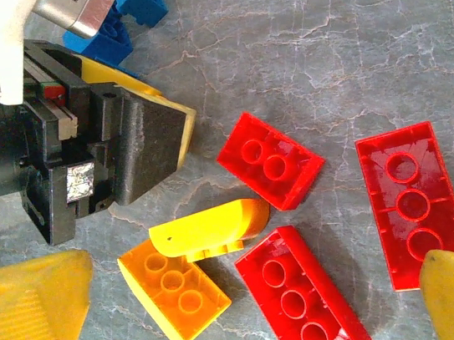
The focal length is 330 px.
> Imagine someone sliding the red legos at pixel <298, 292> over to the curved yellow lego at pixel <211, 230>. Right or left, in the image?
left
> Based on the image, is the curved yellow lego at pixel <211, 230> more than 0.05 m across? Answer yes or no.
No.
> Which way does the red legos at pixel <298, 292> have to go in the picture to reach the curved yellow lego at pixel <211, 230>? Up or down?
up
